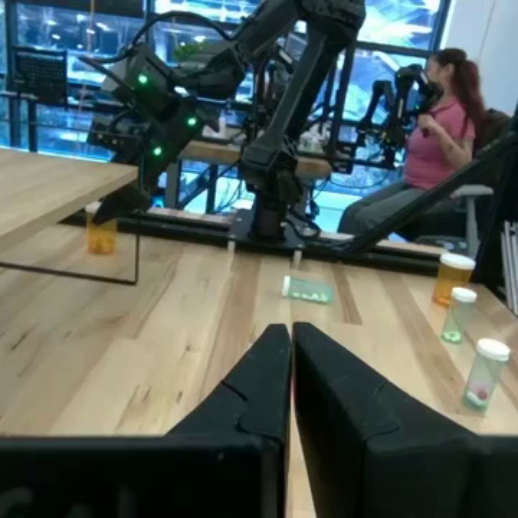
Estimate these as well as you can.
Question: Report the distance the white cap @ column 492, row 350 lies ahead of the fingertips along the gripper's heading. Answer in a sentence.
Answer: In the gripper's forward direction, the gap from the tips to the white cap @ column 492, row 350 measures 25.8 cm.

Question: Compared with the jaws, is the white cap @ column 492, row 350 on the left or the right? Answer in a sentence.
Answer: Measured against the claw, the white cap @ column 492, row 350 lies right.

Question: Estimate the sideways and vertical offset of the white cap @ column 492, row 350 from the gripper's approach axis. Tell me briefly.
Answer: You'd move 20.4 cm right and 15.4 cm down.

